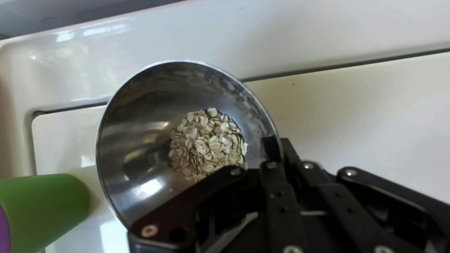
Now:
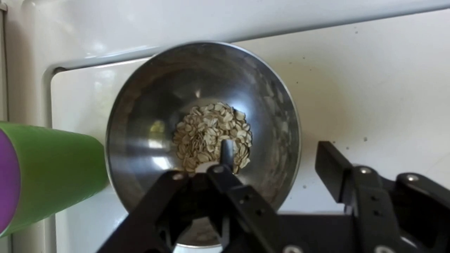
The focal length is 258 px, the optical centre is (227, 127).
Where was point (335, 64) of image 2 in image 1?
[276, 108]
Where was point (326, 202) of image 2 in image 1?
hidden
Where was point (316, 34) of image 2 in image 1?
[259, 82]
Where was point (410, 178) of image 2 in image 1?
on the gripper
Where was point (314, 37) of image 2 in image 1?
[258, 85]
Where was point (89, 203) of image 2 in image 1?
[75, 230]
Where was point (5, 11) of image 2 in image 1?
out of view
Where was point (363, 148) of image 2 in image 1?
hidden
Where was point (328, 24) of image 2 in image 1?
[269, 73]
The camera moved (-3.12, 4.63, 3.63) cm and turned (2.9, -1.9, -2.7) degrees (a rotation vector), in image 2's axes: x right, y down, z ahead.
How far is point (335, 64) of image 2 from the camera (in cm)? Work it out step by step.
Same point in image 1: (276, 108)
Lens distortion: small
With the camera's turn undone = (276, 108) rotated by (-2.9, 1.9, 2.7) degrees = (285, 124)
Disparity in y = 124 - 64 = 60 px
Pixels from centre = 124 - 127 = -3 px
Depth = (focal length · move down - pixels from centre · move ahead) / disparity = (258 · 4.63 - (-3) · 3.63) / 60 = (1194.54 - (-10.89)) / 60 = 1205.43 / 60 = 20.1 cm
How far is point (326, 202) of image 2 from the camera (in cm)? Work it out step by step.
Same point in image 1: hidden, so can't triangulate
Estimated depth ≈ 19.8 cm
